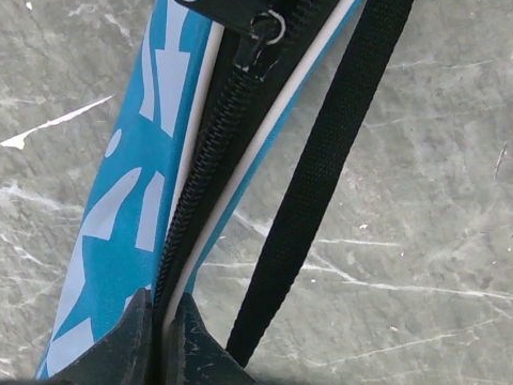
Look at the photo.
> Pulled directly away from the camera, would the strap at (x=377, y=32) lead the way ahead of the black zipper at (x=274, y=24)?
Yes
> Taking x as the pixel column, increasing rightward, which object would argmin over x return: the black zipper at (x=274, y=24) or the strap at (x=377, y=32)?
The black zipper
> Which side of the frame, left or right, would you cut away to lose the black zipper at (x=274, y=24) while keeping the strap at (x=377, y=32)?
Left
> If a fog effect that thickens with distance were added to this image, which of the strap at (x=377, y=32) or the black zipper at (x=274, y=24) would stay more clearly visible?
The black zipper
